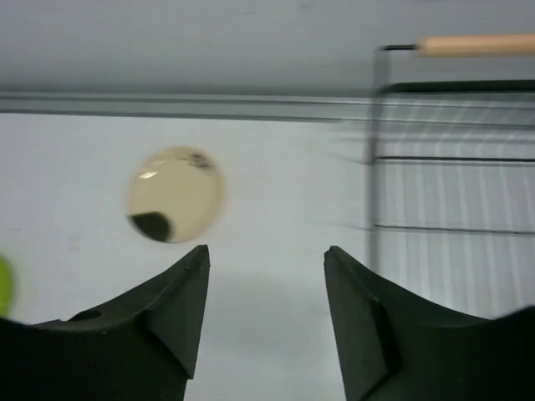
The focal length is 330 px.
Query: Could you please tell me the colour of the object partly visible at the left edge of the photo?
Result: Bright lime green
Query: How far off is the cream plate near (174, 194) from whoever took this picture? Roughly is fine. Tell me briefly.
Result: It's about 19in away.
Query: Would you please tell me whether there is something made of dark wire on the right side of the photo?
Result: Yes, a dark wire rack or basket is on the right side.
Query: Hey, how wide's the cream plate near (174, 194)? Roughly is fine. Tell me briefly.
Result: About 6in.
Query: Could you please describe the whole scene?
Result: Two dark gripper fingers reach in from the bottom of the view over a white surface. A round, cream-coloured item with dark patches lies on the left, with part of a green object at the left edge. On the right is a dark wire rack or basket with a light wooden-looking bar at its top, and a grey strip runs across the scene behind.
